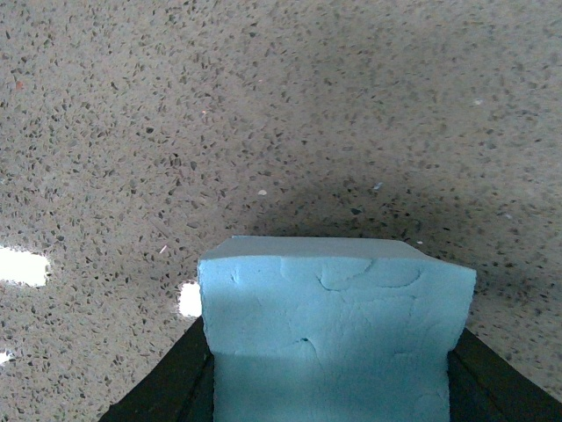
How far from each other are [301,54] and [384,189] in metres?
0.06

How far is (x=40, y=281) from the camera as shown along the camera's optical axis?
6.00 inches

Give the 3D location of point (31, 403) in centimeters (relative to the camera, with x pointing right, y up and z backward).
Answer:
(-11.1, -8.3, -15.4)

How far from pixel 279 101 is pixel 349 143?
33 millimetres

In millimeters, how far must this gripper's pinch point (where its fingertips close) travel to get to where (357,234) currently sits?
46

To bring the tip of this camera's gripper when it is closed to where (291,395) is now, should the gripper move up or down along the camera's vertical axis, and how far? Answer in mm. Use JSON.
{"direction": "down", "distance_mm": 17}

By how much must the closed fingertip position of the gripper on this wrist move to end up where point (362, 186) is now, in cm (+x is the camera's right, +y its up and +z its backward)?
(2.4, 3.4, -3.7)

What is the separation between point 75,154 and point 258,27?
94 millimetres

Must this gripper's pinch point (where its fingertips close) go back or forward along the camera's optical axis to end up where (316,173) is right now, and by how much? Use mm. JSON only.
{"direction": "forward", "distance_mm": 39}

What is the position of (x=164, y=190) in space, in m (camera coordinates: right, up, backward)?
(-0.049, 0.010, -0.146)

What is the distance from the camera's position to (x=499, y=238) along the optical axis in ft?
0.43

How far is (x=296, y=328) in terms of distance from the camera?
2.93 inches

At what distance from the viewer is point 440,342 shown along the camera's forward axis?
7.4 cm

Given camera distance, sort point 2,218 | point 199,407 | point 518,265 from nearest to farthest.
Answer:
point 199,407, point 518,265, point 2,218

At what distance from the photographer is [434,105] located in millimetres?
135

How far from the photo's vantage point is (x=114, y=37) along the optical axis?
0.485ft

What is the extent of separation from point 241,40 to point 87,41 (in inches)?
2.68

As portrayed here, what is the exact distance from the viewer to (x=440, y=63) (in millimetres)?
134

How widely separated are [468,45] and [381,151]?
52 millimetres

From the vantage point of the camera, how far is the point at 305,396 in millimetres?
76

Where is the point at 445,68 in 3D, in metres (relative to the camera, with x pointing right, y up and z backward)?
(0.063, 0.057, -0.134)

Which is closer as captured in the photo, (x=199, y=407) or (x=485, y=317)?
(x=199, y=407)

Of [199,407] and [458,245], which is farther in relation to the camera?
[458,245]

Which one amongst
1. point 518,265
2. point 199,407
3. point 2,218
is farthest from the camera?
point 2,218

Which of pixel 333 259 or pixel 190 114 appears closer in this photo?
pixel 333 259

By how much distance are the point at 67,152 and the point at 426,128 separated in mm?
150

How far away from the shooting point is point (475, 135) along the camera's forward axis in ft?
0.44
